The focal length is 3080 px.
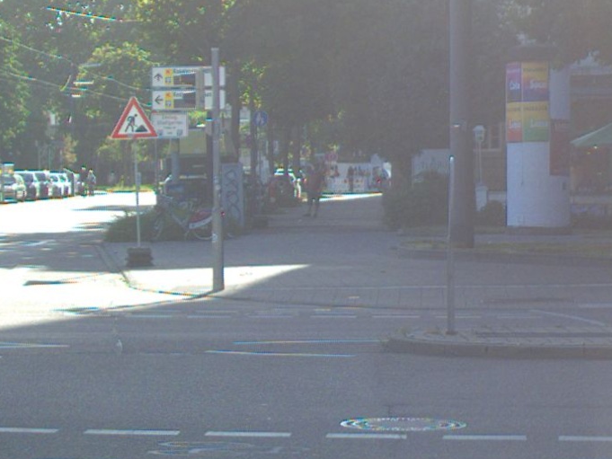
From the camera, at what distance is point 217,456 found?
55.7 feet

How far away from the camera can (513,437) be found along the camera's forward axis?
18.3 metres

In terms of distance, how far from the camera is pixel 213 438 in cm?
1808

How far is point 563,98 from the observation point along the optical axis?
66.1 metres

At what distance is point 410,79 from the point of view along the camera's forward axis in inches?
2855
